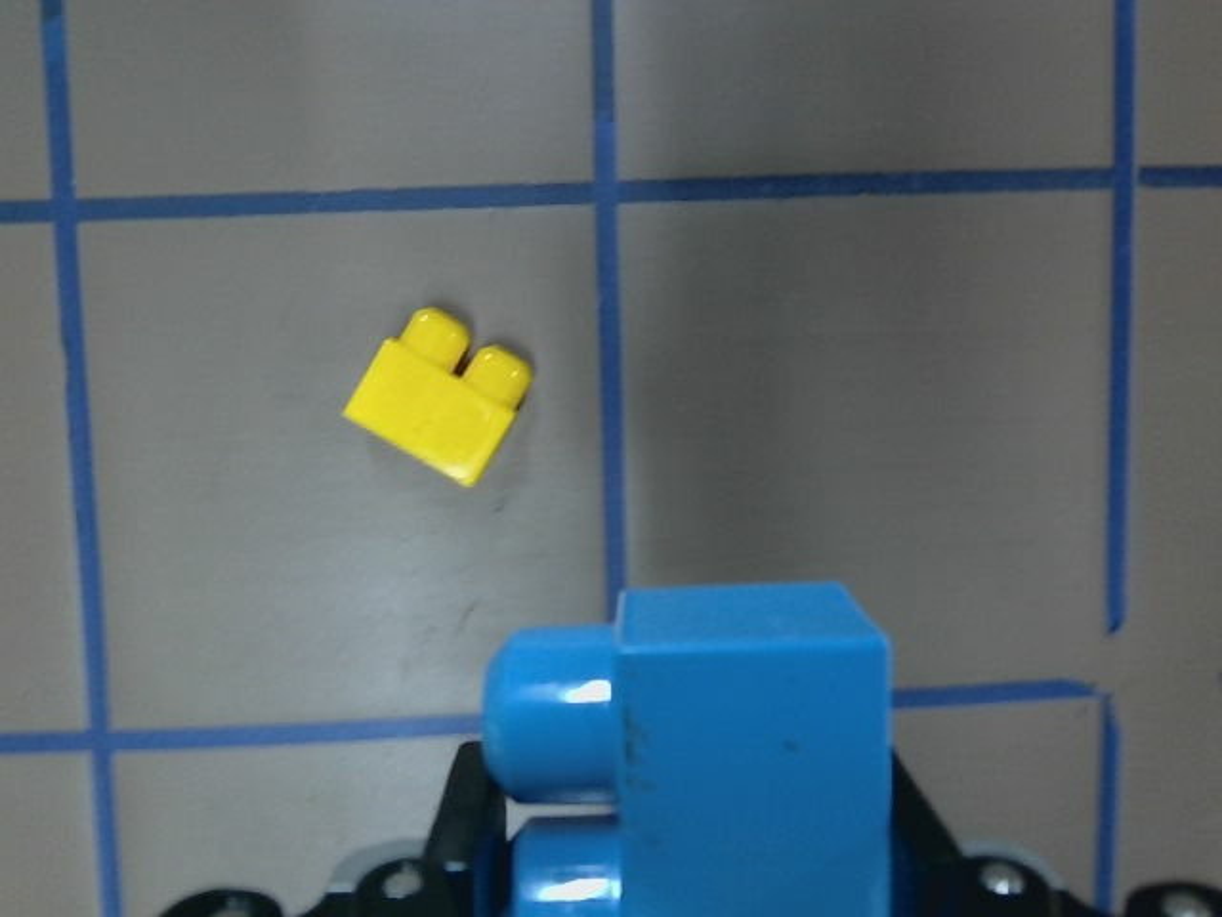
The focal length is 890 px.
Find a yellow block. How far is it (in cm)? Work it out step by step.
Location: (447, 419)
Edges: (377, 355), (506, 428)
Span in the image = √((506 − 377)² + (428 − 355)²) = 148 px
Actual span ≈ 6.2 cm
Depth = focal length × actual span ÷ span in the image = 890 × 6.2 ÷ 148 = 37.3 cm
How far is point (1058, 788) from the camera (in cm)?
43.4
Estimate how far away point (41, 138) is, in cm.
38.9
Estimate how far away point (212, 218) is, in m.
0.396
